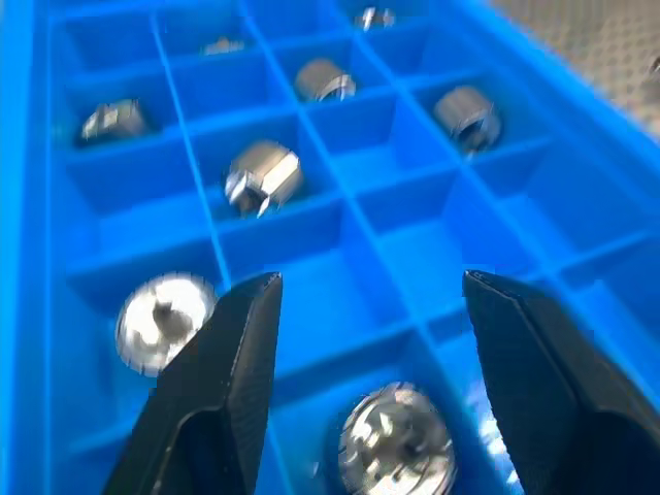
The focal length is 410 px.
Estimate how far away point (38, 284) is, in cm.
11.5
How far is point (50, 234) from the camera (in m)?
0.13
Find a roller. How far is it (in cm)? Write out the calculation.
Position in the image: (396, 448)
Edges: (338, 438), (450, 438)
Span in the image = 450 − 338 = 112 px
Physical span ≈ 3.3 cm
Distance = focal length × physical span ÷ span in the image = 410 × 3.3 ÷ 112 = 12.1 cm
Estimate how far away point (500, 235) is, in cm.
15.6
